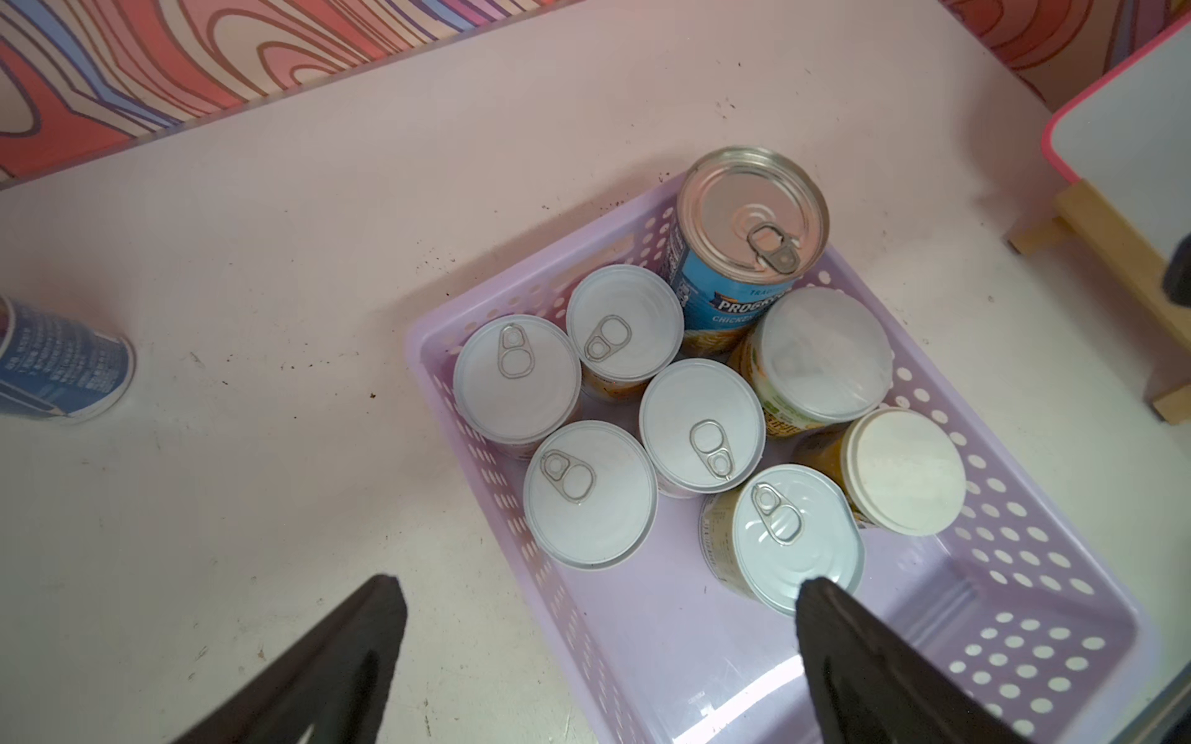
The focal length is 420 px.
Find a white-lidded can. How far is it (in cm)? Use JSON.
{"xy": [701, 422], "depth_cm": 24.9}
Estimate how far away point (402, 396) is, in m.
0.306
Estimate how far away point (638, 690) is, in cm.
25.5
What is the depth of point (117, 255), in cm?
32.9
